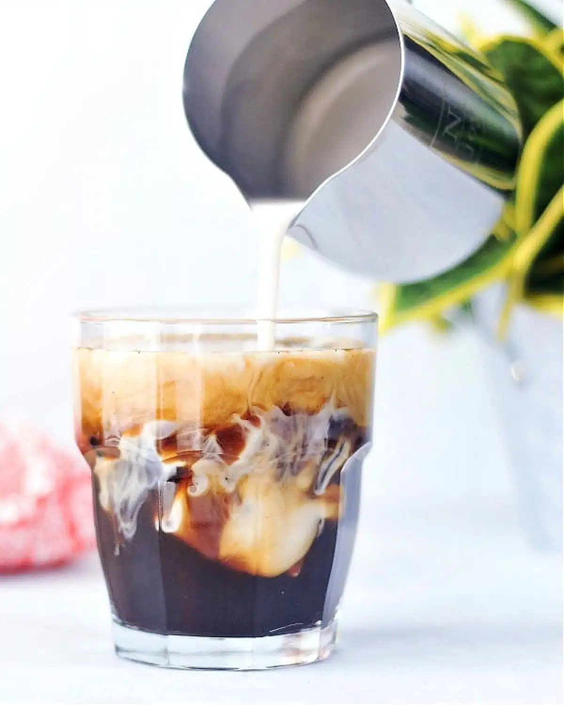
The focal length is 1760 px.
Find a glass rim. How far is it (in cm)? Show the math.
Location: (216, 320)
Endpoints: (73, 316), (377, 320)
Size in pixels = sqrt((377 - 73)**2 + (320 - 316)**2) = 304 px
Real size ~ 8.3 cm
Distance from the camera = focal length * real size / size in pixels = 1760 * 8.3 / 304 = 48.1 cm
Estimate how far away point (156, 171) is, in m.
0.757
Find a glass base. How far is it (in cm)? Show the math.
Location: (223, 649)
Endpoints: (115, 649), (333, 647)
Size in pixels = sqrt((333 - 115)**2 + (649 - 647)**2) = 218 px
Real size ~ 5.9 cm
Distance from the camera = focal length * real size / size in pixels = 1760 * 5.9 / 218 = 47.6 cm
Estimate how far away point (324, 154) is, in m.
0.535
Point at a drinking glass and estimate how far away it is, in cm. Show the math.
Location: (225, 481)
Endpoints: (223, 320), (228, 667)
Size in pixels = sqrt((228 - 223)**2 + (667 - 320)**2) = 347 px
Real size ~ 9.3 cm
Distance from the camera = focal length * real size / size in pixels = 1760 * 9.3 / 347 = 47.2 cm
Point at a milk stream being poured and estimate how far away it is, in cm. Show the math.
Location: (270, 262)
Endpoints: (263, 349), (276, 202)
Size in pixels = sqrt((276 - 263)**2 + (349 - 202)**2) = 148 px
Real size ~ 4.3 cm
Distance from the camera = focal length * real size / size in pixels = 1760 * 4.3 / 148 = 51.1 cm
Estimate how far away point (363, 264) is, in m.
0.539
